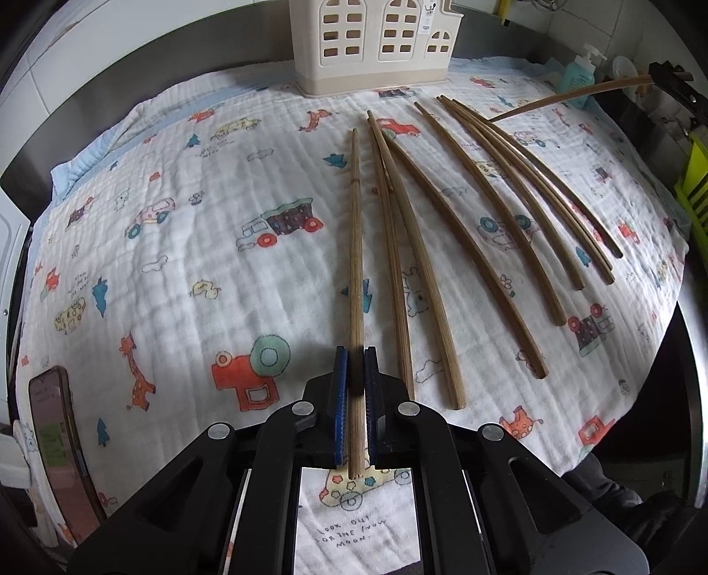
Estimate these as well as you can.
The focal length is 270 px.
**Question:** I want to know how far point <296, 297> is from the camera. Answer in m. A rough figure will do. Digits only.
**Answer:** 0.14

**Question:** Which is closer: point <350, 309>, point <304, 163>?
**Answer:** point <350, 309>

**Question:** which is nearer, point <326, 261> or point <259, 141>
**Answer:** point <326, 261>

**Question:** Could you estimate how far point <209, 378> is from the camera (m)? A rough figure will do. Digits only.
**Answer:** 0.12

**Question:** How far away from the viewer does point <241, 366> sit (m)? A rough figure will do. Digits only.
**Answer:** 0.12

